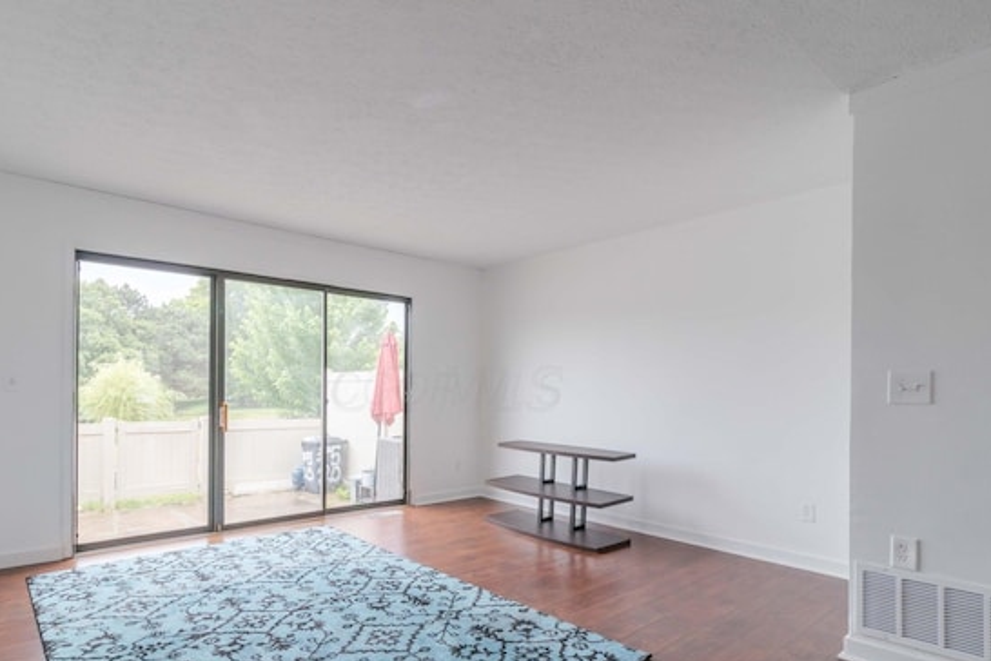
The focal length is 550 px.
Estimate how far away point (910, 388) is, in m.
2.402
